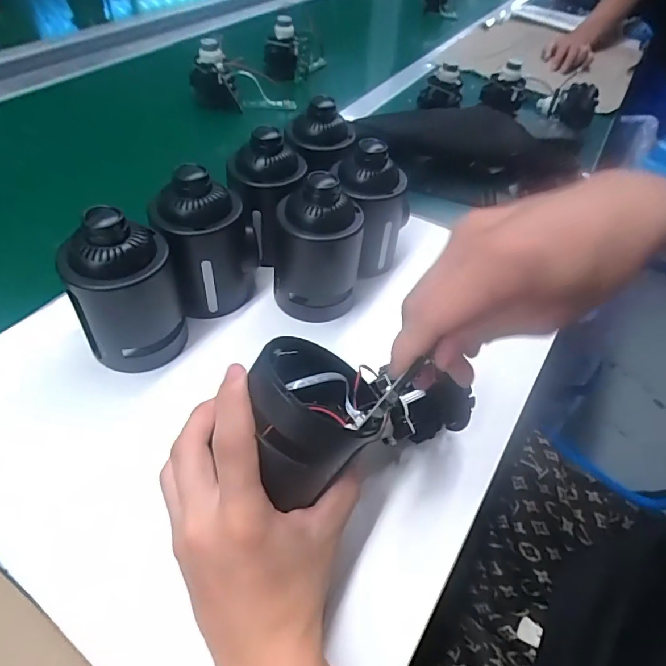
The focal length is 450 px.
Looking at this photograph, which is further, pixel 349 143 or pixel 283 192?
pixel 349 143

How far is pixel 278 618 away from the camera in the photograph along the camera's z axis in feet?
0.691

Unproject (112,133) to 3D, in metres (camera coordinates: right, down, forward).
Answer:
(-0.368, -0.332, 0.753)

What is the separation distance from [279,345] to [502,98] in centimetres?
69.7

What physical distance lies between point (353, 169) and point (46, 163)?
0.673 meters

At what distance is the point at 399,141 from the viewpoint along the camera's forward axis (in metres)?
0.575

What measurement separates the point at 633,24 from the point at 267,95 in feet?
3.689

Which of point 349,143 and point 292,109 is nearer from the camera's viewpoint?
point 349,143

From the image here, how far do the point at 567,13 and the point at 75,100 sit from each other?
1.378 metres

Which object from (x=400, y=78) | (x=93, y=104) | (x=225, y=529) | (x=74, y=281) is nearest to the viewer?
(x=225, y=529)

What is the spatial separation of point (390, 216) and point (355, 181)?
0.046 meters

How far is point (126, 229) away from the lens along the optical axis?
306 mm

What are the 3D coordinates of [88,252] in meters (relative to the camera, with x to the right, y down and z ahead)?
(-0.160, -0.053, 0.297)

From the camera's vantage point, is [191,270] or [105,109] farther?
[105,109]

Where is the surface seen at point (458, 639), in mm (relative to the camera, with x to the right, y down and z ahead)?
(105, 256, 378)

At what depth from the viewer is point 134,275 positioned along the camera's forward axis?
0.310 meters

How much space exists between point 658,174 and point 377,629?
0.939 ft

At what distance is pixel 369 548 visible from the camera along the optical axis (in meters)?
0.297

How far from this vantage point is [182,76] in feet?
2.273

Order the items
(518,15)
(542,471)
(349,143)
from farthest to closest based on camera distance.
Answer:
(518,15) > (349,143) > (542,471)

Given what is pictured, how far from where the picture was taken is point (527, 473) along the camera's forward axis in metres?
0.395

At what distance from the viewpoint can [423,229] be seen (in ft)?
1.689

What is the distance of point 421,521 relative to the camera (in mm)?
307
